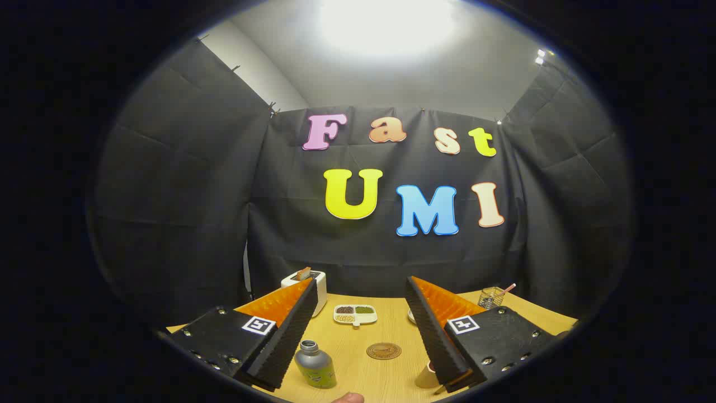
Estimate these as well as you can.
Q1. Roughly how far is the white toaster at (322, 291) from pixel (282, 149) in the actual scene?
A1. ~98.7 cm

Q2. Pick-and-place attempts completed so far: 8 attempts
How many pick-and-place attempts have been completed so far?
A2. 8 attempts have been completed so far.

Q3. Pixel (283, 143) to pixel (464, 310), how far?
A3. ~128.4 cm

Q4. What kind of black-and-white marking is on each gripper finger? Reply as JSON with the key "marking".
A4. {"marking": "square fiducial marker"}

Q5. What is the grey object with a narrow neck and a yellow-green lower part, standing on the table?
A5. It is a bottle.

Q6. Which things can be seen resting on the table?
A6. A bottle, a toaster, a sectioned white tray, a round brown coaster-like disc, a brown cup-like object and a wire mesh holder are on the table.

